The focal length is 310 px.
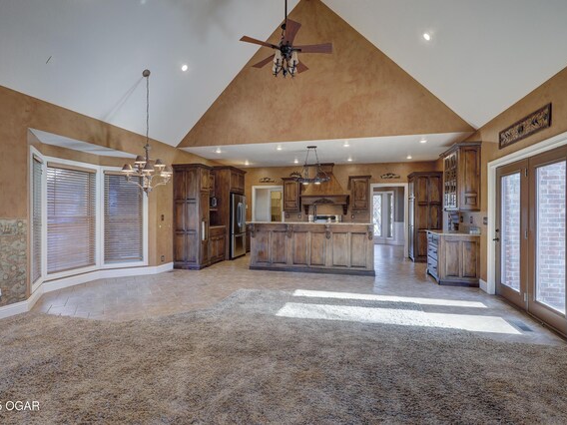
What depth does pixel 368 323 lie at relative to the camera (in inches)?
147

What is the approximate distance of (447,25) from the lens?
399 centimetres

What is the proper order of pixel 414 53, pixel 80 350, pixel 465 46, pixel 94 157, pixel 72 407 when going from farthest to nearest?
pixel 94 157 > pixel 414 53 > pixel 465 46 > pixel 80 350 > pixel 72 407

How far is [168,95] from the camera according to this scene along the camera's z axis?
19.1 ft

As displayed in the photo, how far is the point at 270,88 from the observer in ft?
21.3

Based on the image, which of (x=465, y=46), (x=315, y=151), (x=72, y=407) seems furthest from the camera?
(x=315, y=151)

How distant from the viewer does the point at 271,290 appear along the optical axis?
209 inches

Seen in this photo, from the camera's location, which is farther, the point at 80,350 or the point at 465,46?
the point at 465,46

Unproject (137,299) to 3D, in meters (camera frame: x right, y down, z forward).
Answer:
(-2.25, 1.34, 4.84)

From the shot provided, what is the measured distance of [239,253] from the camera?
9314mm

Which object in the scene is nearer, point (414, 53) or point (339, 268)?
point (414, 53)

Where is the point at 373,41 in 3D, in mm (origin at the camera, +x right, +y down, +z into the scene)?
(1640, -3109, 5688)

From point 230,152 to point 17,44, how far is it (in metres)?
4.61

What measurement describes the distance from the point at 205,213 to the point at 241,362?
5.17 metres

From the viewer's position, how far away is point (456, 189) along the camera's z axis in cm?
578

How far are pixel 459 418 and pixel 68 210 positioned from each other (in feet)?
21.2

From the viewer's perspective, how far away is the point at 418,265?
7.77 m

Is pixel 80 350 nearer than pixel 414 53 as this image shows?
Yes

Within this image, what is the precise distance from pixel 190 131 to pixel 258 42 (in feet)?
13.1

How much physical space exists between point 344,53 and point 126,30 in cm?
376

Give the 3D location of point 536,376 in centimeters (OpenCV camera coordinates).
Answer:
(206, 134, 255)

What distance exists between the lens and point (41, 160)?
5.10 meters

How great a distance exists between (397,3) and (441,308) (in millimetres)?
4281
